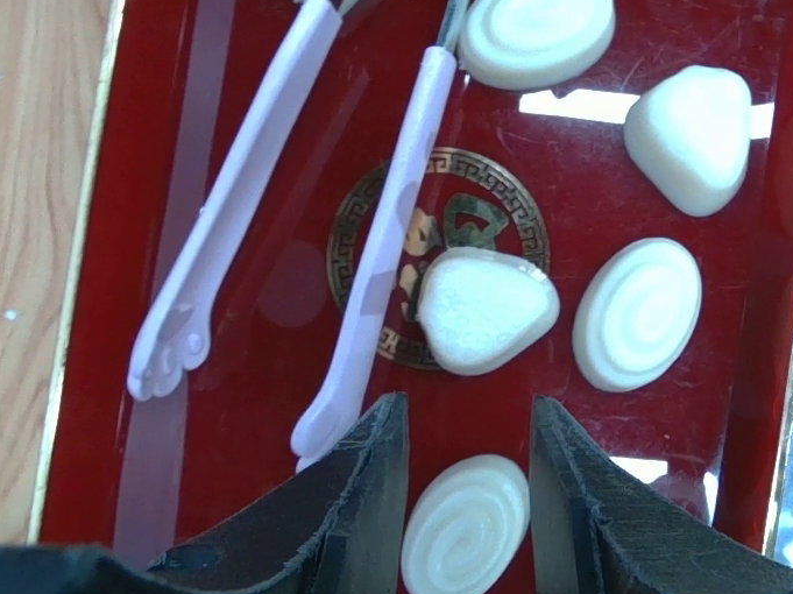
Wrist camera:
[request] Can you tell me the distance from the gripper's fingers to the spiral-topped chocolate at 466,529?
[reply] 36mm.
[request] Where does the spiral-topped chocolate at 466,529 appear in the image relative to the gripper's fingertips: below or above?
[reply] Below.
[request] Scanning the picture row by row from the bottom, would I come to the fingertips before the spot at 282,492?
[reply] No.
